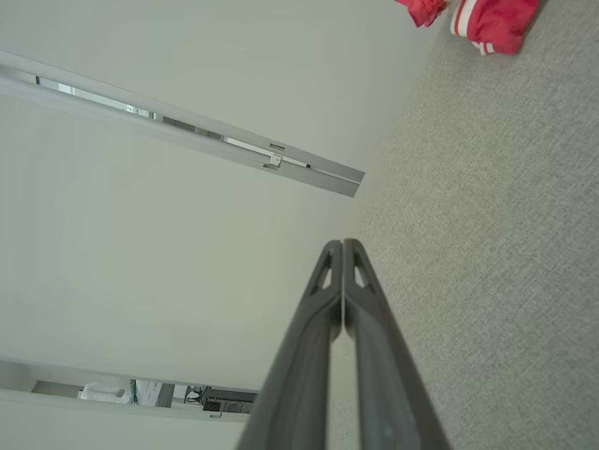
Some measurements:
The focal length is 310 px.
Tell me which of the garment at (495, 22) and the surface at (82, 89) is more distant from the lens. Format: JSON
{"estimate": "surface at (82, 89)"}
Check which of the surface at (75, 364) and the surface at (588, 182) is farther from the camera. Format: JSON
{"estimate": "surface at (75, 364)"}
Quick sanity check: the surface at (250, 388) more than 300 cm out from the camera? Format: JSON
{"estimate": false}
